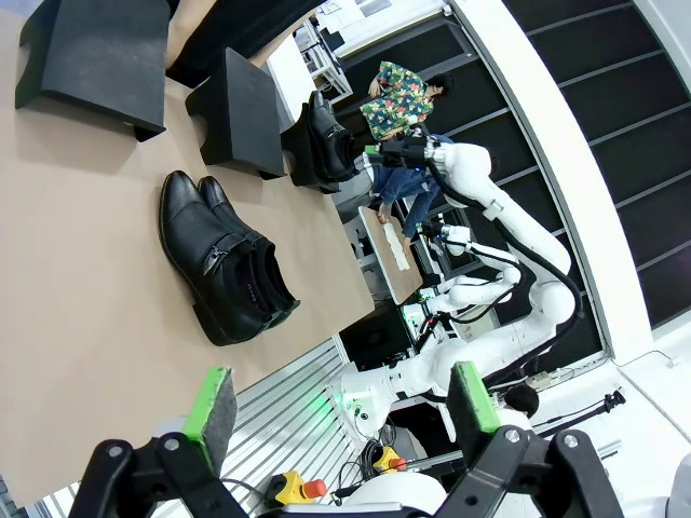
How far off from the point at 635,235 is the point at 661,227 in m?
0.409

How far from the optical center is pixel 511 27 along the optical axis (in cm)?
415.6

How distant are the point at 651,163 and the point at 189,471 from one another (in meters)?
5.411

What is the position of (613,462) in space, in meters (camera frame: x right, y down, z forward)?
(2.202, 1.616, 2.371)

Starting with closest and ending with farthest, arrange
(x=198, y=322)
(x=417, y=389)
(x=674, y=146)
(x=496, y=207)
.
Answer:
(x=198, y=322) < (x=496, y=207) < (x=417, y=389) < (x=674, y=146)

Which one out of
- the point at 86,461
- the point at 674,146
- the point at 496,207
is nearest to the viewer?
the point at 86,461

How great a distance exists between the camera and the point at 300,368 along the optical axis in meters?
0.986

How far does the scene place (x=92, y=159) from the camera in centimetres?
42.5

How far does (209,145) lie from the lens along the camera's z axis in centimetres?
68.1

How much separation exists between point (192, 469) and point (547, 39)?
555.9cm

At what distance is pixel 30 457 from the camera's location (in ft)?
0.749

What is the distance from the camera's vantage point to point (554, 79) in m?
4.050

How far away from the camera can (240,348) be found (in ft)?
1.904

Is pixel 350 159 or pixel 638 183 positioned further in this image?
pixel 638 183

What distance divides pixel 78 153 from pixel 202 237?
20.8cm

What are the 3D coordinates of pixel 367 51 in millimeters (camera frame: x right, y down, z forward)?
(322, -3031, 4981)

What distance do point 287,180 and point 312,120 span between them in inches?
7.62

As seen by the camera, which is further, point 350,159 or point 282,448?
point 350,159

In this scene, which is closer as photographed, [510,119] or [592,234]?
[592,234]

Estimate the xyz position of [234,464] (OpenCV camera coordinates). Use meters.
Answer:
(-0.201, 0.365, 0.633)

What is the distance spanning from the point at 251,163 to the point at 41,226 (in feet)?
1.482

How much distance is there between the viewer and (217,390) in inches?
4.95

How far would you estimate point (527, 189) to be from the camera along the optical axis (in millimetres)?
4607
